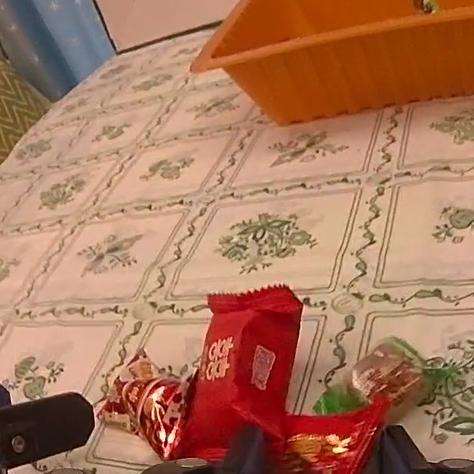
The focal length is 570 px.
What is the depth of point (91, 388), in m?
0.233
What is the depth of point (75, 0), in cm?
112.8
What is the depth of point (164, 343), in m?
0.239
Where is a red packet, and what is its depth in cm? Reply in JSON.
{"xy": [242, 379], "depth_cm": 17.3}
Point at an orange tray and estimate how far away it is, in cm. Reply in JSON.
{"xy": [327, 38], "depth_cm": 28.4}
